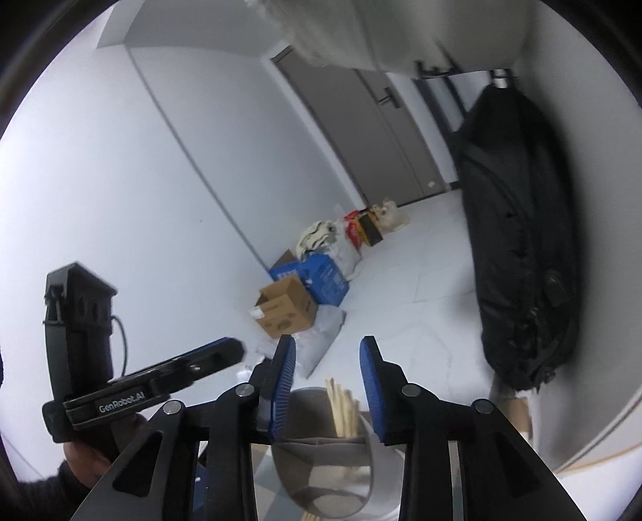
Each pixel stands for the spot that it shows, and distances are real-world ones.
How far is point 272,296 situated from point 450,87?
191.8 cm

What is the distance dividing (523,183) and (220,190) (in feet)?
4.669

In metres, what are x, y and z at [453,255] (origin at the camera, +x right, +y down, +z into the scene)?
(0.699, -0.124, 1.245)

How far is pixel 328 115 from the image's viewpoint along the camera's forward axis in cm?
201.4

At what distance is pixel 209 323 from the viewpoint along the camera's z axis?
3.521 feet

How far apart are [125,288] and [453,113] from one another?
2.421 meters

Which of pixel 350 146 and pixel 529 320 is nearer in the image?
pixel 529 320

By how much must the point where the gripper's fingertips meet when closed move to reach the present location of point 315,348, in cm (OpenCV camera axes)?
(-5.6, 29.3, 100.3)

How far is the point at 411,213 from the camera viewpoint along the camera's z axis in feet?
6.689

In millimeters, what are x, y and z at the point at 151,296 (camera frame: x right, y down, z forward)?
(-766, 79, 877)

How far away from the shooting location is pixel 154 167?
94.0 cm

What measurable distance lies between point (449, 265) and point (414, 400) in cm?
129.1

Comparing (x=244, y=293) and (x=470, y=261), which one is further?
(x=244, y=293)

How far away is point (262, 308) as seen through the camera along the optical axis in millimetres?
1169

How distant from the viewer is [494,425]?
0.057 m

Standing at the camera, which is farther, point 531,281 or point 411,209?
point 411,209

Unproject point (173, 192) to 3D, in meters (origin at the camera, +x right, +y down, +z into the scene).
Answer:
(-0.784, -0.434, 1.025)

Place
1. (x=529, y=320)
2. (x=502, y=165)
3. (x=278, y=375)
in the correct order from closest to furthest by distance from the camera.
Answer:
(x=278, y=375), (x=502, y=165), (x=529, y=320)

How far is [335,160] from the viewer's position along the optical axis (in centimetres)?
225.8

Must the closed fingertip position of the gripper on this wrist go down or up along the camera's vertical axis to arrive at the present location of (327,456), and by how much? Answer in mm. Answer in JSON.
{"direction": "down", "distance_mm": 133}

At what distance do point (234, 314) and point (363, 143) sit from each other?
74.95 inches

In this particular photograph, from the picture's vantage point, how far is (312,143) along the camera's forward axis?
2.104 m

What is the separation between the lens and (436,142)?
5.807 feet

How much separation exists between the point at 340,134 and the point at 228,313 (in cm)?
193.3

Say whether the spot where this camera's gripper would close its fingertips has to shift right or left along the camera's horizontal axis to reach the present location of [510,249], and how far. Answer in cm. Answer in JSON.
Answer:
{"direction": "right", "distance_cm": 16.9}

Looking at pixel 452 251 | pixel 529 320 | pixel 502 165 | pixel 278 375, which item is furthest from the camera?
pixel 452 251

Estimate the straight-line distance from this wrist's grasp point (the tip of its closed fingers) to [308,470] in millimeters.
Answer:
198
